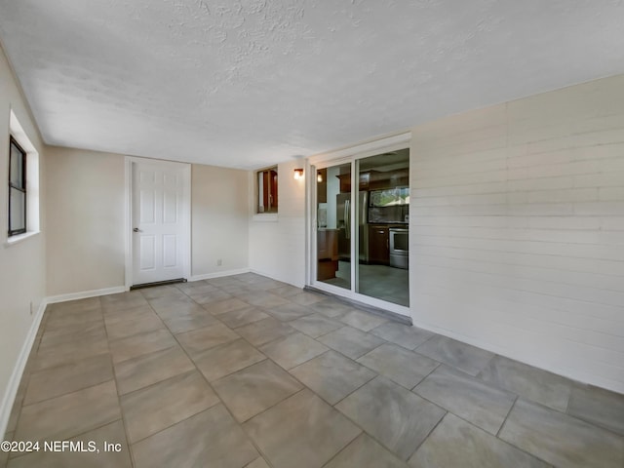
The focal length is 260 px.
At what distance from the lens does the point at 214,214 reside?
211 inches

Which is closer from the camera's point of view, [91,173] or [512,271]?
[512,271]

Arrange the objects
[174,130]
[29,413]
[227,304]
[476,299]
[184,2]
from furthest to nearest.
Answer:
[227,304] → [174,130] → [476,299] → [29,413] → [184,2]

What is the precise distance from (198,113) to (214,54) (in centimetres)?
107

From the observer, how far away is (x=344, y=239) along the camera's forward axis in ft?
16.1

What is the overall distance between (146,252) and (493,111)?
5.26 m

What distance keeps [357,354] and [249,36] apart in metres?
2.50

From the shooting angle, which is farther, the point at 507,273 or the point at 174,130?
the point at 174,130

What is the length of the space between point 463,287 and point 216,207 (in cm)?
453

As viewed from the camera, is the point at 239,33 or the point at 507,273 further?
the point at 507,273

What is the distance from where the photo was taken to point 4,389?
164cm

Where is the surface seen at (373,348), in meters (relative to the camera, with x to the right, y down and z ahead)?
(0.58, 1.08, 2.50)

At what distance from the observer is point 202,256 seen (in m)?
5.21

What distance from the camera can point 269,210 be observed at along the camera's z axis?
5602 mm

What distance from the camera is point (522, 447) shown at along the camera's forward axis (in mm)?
1442

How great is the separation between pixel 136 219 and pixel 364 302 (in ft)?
13.0

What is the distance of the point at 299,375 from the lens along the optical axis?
6.79ft

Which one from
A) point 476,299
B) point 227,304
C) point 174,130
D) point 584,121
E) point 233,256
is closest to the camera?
point 584,121

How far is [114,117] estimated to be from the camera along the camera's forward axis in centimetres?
273

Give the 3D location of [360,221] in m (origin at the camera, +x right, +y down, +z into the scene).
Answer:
(0.71, -0.18, 3.90)

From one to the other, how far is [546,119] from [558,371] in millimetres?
2024

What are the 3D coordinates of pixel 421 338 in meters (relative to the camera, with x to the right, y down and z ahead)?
(1.12, 1.07, 2.71)

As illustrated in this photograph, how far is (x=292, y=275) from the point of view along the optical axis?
4.79 metres
